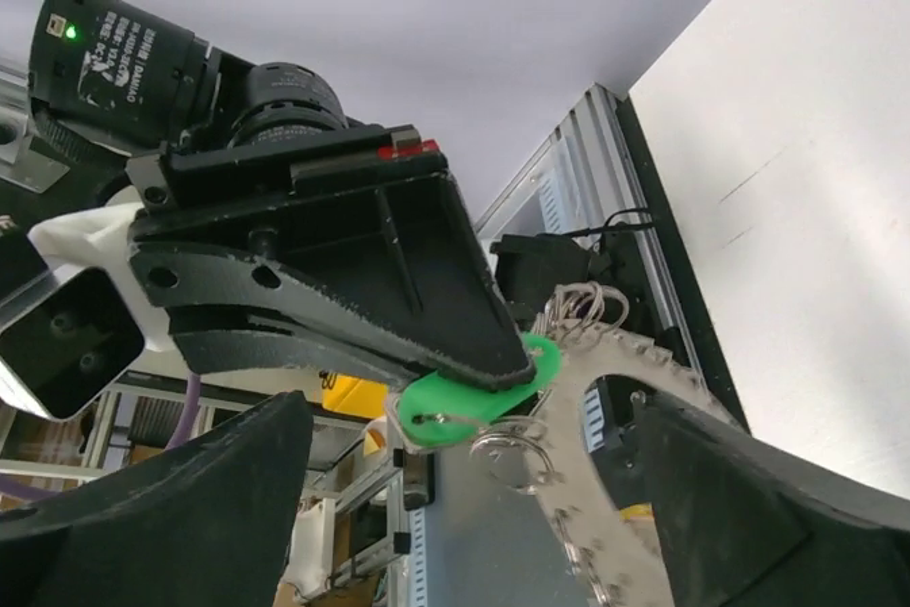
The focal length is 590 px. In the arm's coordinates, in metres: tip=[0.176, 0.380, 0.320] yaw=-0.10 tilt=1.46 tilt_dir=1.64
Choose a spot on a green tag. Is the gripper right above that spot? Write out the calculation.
Green tag: at (473, 392)
Where the gripper would land: (480, 400)
Gap right in the image: about -0.003 m
Gap up in the image: about 0.004 m
Image right, in the arm's axes = (cos(yaw), sin(yaw)) = (cos(-0.10), sin(-0.10)) = (0.995, -0.100)
Image up, in the arm's axes = (-sin(yaw), cos(yaw)) = (0.100, 0.995)
Move = gap right * image right + gap up * image up = -0.003 * (0.995, -0.100) + 0.004 * (0.100, 0.995) = (-0.003, 0.004) m
Goal = tip + move = (0.176, 0.380) + (-0.003, 0.004) = (0.173, 0.384) m
Distance to move = sqrt((-0.003)^2 + 0.004^2) = 0.005 m
Lined up (within 0.02 m)? 0.005 < 0.02, so yes
